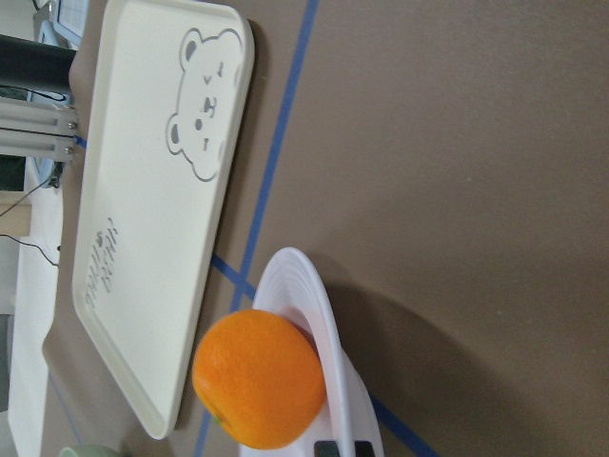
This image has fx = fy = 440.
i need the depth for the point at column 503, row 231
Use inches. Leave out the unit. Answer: 7.4
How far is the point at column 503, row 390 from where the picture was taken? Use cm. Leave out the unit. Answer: 18.8
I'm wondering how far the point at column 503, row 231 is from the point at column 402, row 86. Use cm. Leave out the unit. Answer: 8.7
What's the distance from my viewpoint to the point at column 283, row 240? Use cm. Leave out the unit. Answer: 28.6
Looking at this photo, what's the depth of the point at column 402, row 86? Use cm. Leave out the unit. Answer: 22.0
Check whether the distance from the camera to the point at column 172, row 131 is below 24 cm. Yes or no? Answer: no
